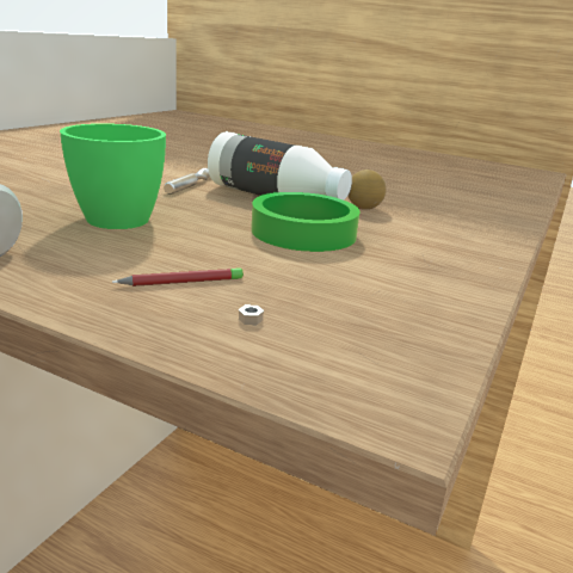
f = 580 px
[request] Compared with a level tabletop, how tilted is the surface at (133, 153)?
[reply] 88 degrees
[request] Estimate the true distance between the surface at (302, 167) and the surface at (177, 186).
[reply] 13.0 cm
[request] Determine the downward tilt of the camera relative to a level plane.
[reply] 24 degrees
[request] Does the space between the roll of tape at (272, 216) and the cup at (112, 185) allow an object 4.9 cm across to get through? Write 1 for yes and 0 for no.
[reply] 1
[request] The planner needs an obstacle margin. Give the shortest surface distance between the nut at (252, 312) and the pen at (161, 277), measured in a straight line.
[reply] 5.1 cm
